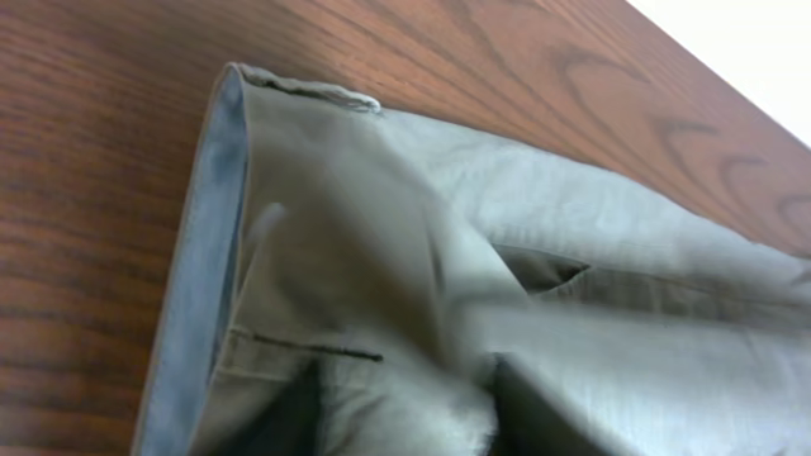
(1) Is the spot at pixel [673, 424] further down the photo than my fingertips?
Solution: yes
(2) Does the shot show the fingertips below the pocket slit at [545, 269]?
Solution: yes
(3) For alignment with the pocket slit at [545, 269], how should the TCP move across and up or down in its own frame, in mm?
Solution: right: 78mm and down: 51mm
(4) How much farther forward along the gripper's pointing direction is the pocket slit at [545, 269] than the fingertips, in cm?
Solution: 12.8cm
